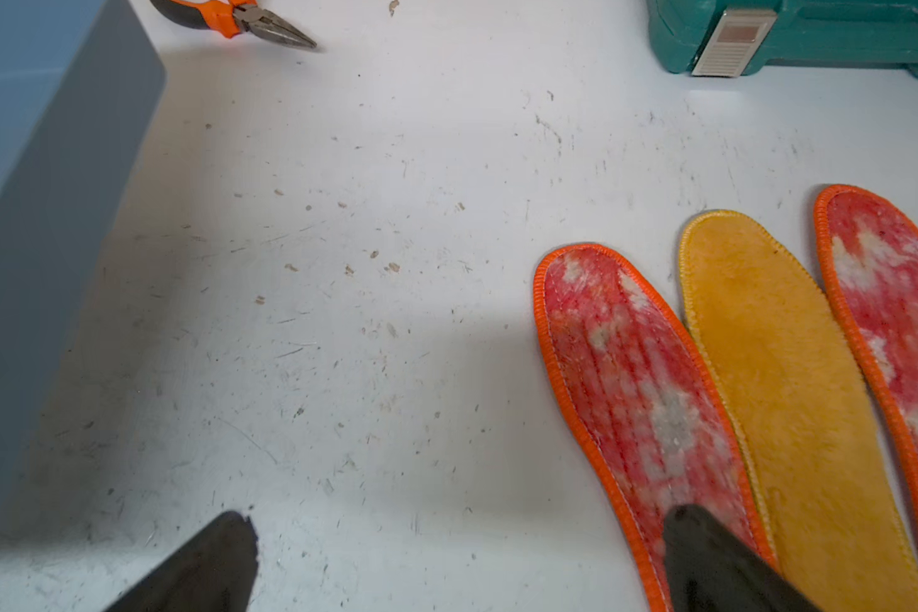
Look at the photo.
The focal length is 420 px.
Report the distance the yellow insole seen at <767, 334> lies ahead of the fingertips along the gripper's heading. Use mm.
129
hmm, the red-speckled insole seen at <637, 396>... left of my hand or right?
right
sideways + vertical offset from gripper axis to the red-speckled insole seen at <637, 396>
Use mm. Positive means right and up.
+91, -48
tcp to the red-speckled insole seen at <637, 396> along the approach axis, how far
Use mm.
106
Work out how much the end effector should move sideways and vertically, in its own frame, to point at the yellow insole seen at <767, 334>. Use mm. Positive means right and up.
+163, -27
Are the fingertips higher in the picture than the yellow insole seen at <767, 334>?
no
